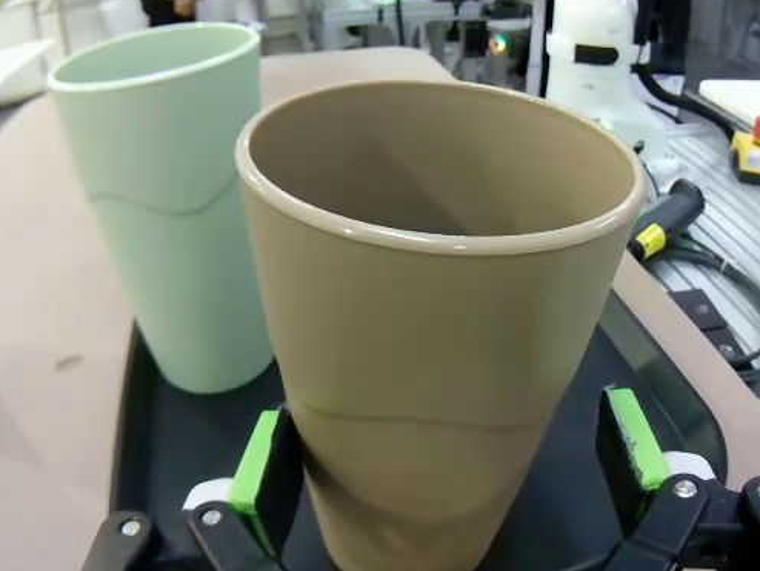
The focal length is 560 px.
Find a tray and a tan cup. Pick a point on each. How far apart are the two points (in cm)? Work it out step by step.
Tray: at (182, 439), depth ~ 22.9 cm
Tan cup: at (445, 360), depth ~ 9.0 cm
Offset in the image plane ~ 13.5 cm
Depth offset = 22.9 - 9.0 = 13.9 cm
Total distance = sqrt(offset in the image plane**2 + depth offset**2) = sqrt(13.5**2 + 13.9**2) = 19.4 cm
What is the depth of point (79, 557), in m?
0.171
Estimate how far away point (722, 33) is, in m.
3.027
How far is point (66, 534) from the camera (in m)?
0.179
